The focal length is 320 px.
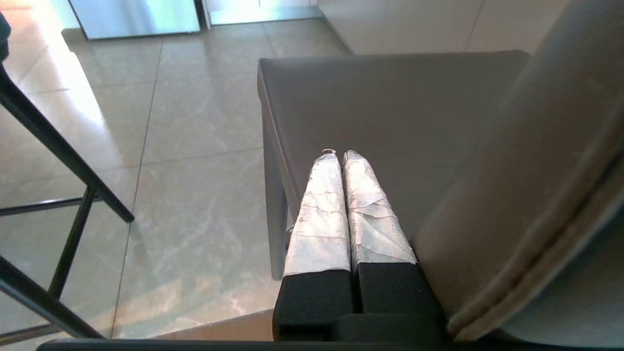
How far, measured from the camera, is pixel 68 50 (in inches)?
65.18

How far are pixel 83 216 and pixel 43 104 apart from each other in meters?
0.93

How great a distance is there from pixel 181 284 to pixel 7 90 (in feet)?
1.79

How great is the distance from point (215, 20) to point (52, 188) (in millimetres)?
1390

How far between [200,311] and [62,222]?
20.93 inches

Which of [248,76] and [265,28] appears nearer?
[248,76]

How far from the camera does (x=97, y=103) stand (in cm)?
134.2

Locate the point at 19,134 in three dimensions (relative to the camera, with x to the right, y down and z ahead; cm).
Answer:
(-112.6, -17.1, 118.7)

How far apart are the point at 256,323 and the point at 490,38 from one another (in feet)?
2.72

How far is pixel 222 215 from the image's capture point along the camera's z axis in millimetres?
957

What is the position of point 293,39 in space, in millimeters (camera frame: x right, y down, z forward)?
(-121, -787, 1779)

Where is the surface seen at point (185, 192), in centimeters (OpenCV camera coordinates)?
(-41.7, 4.2, 101.9)

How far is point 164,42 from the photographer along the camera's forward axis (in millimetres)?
1738

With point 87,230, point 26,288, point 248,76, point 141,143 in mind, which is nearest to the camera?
point 26,288

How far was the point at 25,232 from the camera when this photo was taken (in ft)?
2.93

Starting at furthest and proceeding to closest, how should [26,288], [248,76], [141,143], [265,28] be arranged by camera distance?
1. [265,28]
2. [248,76]
3. [141,143]
4. [26,288]

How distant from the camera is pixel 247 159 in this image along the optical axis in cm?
112.5

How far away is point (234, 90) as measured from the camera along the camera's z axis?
1428mm

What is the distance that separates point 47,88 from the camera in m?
1.41

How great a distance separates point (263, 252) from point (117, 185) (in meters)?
0.56

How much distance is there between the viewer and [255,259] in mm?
859

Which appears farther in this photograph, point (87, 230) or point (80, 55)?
point (80, 55)

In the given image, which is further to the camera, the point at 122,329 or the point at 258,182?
the point at 258,182
